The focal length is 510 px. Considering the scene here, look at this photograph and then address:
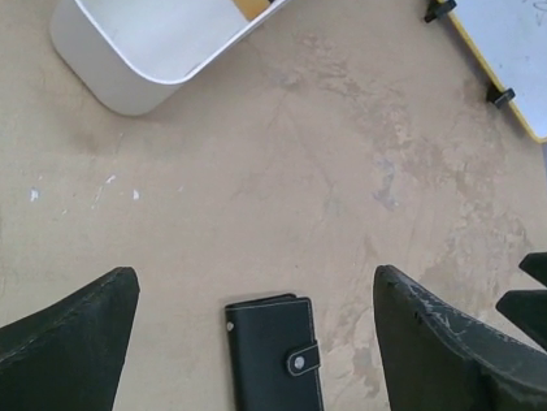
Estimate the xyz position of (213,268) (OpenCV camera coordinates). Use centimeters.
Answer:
(-4.8, 5.1, 41.3)

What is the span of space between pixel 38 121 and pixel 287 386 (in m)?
0.28

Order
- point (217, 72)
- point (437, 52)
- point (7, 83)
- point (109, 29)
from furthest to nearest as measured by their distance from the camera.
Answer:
point (437, 52) > point (217, 72) > point (109, 29) > point (7, 83)

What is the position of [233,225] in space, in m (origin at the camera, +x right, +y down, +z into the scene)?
(-0.034, 0.017, 0.430)

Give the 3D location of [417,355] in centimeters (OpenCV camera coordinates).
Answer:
(2.9, 3.1, 10.3)

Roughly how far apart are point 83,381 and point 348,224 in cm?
41.3

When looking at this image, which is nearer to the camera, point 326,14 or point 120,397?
point 120,397

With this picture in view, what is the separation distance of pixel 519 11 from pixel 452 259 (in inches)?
13.40

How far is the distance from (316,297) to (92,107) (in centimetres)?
25.1

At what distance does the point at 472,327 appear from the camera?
96mm

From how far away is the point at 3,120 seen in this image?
34.4cm

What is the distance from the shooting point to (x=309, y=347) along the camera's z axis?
0.43m

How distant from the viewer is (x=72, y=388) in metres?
0.10

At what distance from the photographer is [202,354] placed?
394 millimetres

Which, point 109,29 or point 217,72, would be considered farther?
point 217,72

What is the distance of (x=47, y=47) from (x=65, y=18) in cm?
4.9

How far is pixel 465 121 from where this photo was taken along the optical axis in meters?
0.65

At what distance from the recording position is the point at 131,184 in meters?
0.39

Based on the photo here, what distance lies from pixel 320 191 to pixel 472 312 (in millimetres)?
252

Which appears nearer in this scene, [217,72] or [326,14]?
[217,72]

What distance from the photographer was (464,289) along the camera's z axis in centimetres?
58.7

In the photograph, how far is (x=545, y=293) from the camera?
0.25 m

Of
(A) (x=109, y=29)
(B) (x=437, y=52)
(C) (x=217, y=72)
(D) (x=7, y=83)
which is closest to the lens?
(D) (x=7, y=83)
